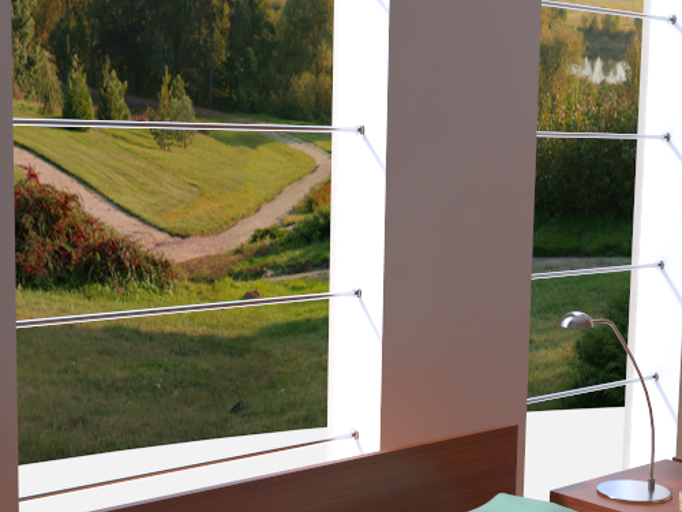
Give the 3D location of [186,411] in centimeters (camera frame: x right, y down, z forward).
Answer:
(-62, 62, 484)

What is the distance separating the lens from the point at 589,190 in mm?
5487

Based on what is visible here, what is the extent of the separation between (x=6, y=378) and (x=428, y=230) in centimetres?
108

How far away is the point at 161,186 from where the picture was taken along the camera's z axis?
470 centimetres

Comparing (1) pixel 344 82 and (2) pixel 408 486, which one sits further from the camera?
(1) pixel 344 82

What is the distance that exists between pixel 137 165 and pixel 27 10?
2.28 feet

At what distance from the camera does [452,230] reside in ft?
9.42

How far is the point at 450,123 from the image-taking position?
2.84 meters

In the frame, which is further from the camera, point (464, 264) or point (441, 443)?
point (464, 264)

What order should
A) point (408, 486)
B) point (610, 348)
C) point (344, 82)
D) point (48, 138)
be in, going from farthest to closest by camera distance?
point (610, 348) → point (48, 138) → point (344, 82) → point (408, 486)

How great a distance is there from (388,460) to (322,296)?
0.46 m

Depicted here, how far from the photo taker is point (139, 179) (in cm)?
465

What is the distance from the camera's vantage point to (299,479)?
7.53 feet

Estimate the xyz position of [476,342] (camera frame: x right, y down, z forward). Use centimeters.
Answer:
(33, 21, 296)

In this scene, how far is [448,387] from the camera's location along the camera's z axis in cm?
291

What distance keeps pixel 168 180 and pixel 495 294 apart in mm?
2053

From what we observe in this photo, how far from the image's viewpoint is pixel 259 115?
4.88 m

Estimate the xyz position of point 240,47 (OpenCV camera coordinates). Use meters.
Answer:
(-0.40, -0.83, 4.81)

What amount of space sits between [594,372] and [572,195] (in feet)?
2.71

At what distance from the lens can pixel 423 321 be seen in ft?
9.30

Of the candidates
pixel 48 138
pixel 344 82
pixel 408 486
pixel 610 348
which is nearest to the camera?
pixel 408 486

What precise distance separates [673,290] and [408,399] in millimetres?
1121

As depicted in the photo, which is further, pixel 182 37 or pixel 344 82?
pixel 182 37
